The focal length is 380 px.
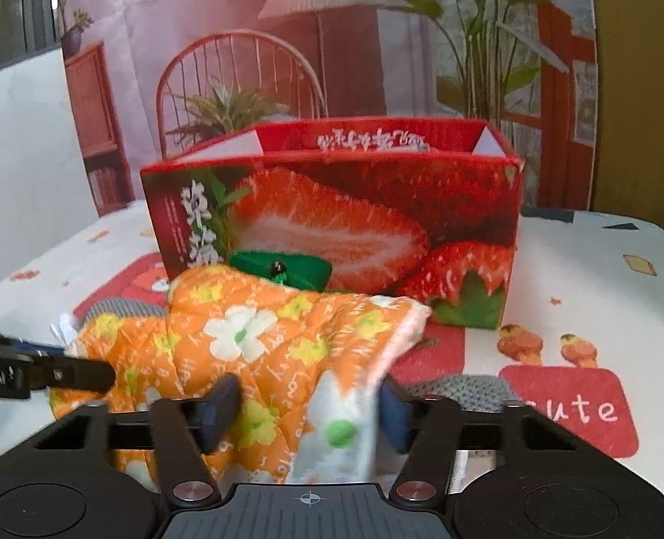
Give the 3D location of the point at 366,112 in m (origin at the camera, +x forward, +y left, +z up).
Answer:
(0.648, -0.065, 0.286)

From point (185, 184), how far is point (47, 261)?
38.3 centimetres

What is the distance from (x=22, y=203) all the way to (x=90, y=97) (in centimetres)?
46.4

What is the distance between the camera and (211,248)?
0.312 m

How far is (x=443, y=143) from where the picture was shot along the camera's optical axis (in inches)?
16.46

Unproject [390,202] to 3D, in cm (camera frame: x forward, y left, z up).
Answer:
(24.6, -3.8, 4.4)

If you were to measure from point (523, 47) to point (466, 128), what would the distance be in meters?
0.282

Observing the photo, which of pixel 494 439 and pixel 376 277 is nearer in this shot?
pixel 494 439

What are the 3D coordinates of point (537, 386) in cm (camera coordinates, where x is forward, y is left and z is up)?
(21.2, -13.4, -7.3)

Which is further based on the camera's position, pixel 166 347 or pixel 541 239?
pixel 541 239

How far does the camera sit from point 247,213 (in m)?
0.284

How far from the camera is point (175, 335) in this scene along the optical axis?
182 mm

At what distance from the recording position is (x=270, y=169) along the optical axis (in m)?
0.261

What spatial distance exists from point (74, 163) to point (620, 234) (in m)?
1.395

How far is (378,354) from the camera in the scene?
0.127m

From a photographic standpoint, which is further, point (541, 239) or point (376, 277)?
point (541, 239)

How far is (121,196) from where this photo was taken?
909 mm

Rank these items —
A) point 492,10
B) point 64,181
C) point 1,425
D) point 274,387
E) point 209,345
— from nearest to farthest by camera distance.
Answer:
point 274,387
point 209,345
point 1,425
point 492,10
point 64,181

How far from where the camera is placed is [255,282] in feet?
0.646

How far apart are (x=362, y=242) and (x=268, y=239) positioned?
74 millimetres

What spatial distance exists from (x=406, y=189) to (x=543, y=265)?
0.673 feet

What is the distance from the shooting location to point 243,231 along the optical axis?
0.963ft

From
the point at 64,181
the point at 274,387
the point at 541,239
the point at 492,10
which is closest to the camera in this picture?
the point at 274,387
